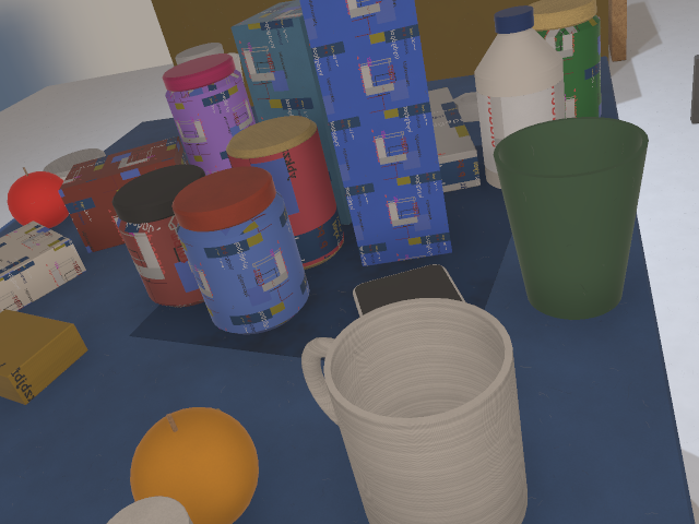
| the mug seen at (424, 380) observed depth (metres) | 0.33 |
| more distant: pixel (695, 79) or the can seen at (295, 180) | pixel (695, 79) |
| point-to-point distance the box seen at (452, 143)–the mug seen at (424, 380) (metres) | 0.32 |
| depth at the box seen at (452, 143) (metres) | 0.59 |
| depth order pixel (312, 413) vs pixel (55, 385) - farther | pixel (55, 385) |
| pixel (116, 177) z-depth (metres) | 0.61 |
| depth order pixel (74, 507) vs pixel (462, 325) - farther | pixel (74, 507) |
